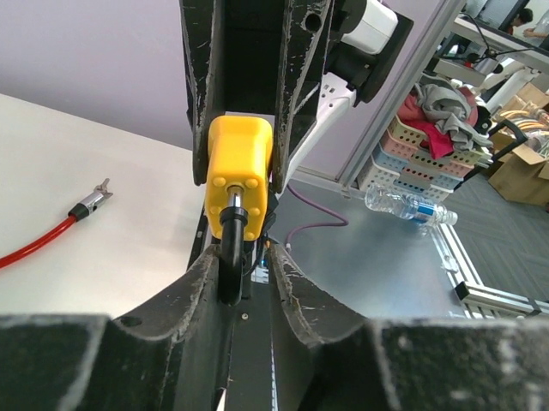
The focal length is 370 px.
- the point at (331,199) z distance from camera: 32.9 inches.
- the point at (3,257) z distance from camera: 18.2 inches.
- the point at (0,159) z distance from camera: 22.8 inches.
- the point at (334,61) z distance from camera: 20.8 inches.
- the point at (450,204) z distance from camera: 111.0 inches.
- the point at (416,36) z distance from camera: 27.5 inches.
